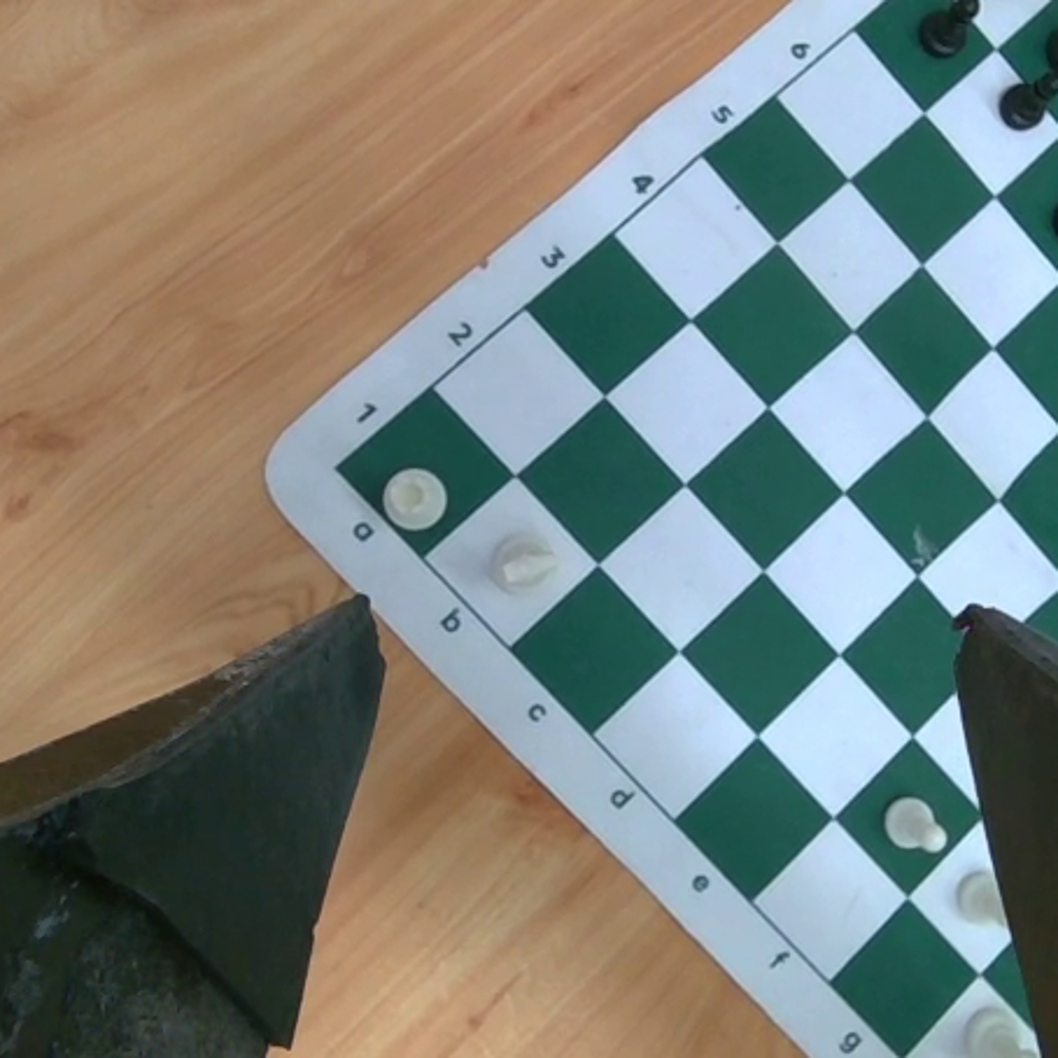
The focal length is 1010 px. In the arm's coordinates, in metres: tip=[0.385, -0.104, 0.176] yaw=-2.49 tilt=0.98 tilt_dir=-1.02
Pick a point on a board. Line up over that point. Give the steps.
Board: at (786, 381)
Going straight down, the gripper lands at: (587, 608)
Error right in the image ≈ 0.062 m
Error up in the image ≈ 0.073 m
Image right, in the arm's axes = (cos(yaw), sin(yaw)) = (cos(-2.49), sin(-2.49)) = (-0.795, -0.606)
Image up, in the arm's axes = (-sin(yaw), cos(yaw)) = (0.606, -0.795)
Move = error right × image right + error up × image up = 0.062 × (-0.795, -0.606) + 0.073 × (0.606, -0.795) = (-0.005, -0.096) m
New position = tip + move = (0.385, -0.104) + (-0.005, -0.096) = (0.380, -0.200) m
Distance to move = √((-0.005)² + (-0.096)²) = 0.096 m
Lined up before moving (within 0.02 m)? 0.096 ≥ 0.02, so no
